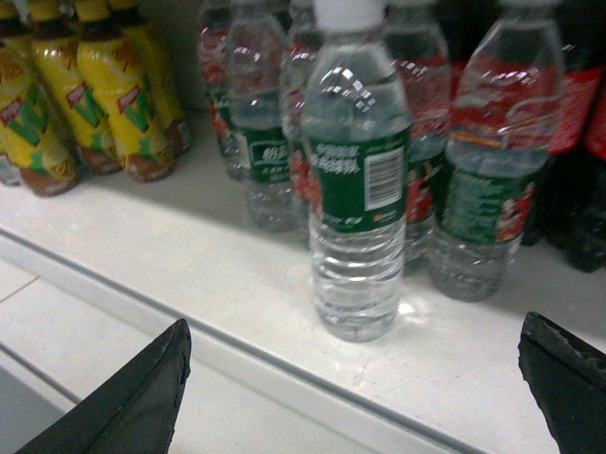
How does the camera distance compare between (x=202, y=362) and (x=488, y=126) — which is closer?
(x=488, y=126)

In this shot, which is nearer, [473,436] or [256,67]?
[473,436]

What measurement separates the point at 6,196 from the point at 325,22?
1.704 ft

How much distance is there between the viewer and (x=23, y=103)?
1.485 feet

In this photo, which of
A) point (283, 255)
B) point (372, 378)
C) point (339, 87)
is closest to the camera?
point (339, 87)

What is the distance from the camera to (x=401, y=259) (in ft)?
0.857

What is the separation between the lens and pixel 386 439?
0.823 feet

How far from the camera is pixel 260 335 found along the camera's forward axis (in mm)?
306

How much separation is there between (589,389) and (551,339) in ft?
0.040

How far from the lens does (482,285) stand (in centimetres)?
29.9

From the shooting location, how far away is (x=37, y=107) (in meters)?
0.468

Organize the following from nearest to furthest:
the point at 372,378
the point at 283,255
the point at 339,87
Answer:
the point at 339,87, the point at 372,378, the point at 283,255

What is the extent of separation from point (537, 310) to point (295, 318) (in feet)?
0.620

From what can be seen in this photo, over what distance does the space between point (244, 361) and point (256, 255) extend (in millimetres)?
115

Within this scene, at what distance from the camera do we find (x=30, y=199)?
20.23 inches

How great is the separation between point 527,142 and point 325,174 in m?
0.126

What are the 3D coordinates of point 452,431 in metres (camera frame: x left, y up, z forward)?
(-0.091, -0.125, 0.234)

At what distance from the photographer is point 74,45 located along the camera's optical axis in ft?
1.525

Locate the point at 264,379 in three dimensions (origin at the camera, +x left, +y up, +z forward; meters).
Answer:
(0.028, -0.114, 0.293)

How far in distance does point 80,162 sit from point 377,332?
46.6cm

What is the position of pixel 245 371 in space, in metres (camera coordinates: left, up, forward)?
(0.044, -0.112, 0.303)

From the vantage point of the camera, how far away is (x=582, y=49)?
0.255 metres

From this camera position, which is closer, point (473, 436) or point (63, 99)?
point (473, 436)
